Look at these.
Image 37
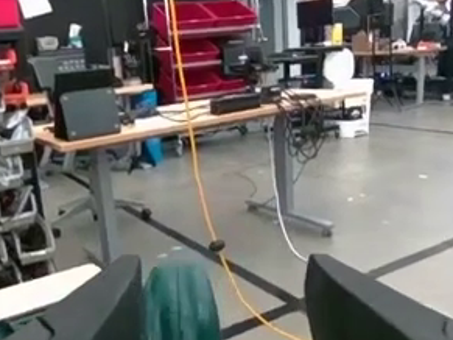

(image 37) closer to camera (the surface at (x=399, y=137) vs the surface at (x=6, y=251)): The surface at (x=6, y=251).
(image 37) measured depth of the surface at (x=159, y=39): 4.58 m.
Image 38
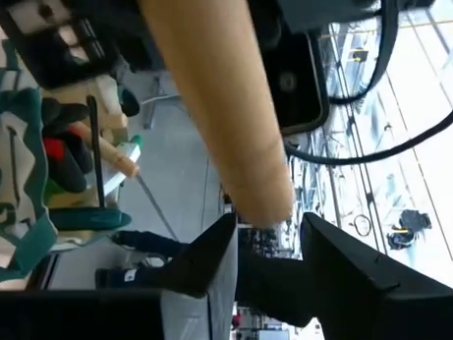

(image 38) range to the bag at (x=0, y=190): 0.25 m.
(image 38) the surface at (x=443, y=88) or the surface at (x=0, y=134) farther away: The surface at (x=443, y=88).
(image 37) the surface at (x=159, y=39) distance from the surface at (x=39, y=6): 1.08 m.
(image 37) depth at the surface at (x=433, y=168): 3.95 m.
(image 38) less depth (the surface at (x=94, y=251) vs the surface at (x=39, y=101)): The surface at (x=39, y=101).
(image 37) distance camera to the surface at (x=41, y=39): 4.14 m.
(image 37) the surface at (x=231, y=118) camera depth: 2.35 m.
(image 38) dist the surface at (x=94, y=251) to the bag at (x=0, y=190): 2.10 m.
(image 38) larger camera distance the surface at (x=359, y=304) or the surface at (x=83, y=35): The surface at (x=83, y=35).
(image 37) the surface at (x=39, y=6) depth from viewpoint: 4.10 m.
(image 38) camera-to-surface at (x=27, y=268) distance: 0.23 m.
